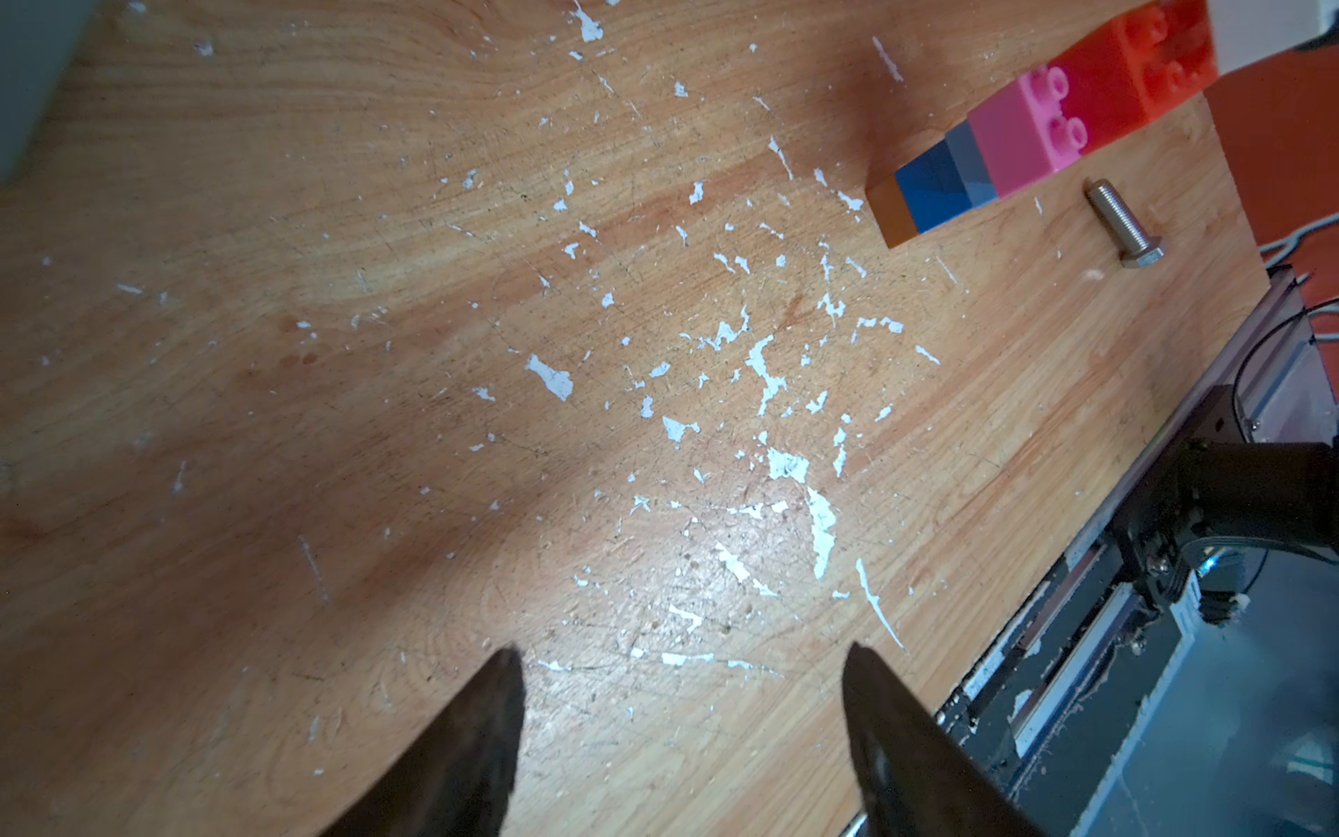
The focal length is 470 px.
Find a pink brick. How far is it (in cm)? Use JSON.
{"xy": [1029, 141], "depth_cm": 15.7}
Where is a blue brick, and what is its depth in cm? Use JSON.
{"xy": [969, 161], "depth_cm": 18.4}
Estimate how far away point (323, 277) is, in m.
0.155
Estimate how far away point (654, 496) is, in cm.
19.2
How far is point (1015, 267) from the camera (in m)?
0.296
